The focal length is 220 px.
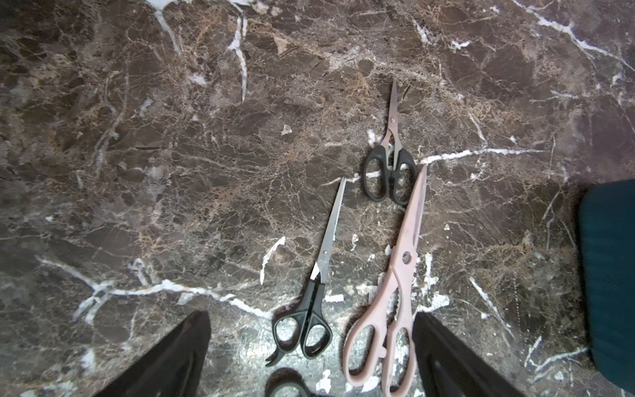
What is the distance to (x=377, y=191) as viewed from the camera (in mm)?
220

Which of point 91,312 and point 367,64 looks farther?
point 367,64

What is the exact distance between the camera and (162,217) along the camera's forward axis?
7.00 inches

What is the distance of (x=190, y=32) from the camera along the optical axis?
0.618 ft

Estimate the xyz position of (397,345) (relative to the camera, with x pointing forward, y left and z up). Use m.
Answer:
(0.218, -0.085, -0.135)

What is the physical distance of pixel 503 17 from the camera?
263 mm

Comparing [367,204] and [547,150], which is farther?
[547,150]

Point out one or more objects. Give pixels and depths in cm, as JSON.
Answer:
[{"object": "pale pink scissors", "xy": [395, 291], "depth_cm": 21.2}]

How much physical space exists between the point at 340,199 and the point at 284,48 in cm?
14.0

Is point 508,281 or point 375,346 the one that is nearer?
point 375,346

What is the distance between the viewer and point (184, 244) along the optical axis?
180mm

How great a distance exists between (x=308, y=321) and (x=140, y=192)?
0.169m

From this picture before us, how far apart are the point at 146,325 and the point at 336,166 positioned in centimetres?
19.7

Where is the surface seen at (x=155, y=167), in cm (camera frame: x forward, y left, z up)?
(17.8, 12.4, 2.3)

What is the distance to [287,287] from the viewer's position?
0.196m

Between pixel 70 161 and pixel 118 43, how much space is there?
0.095 m

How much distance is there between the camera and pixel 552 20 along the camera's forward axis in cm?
28.0

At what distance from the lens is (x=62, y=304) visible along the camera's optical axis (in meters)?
0.161
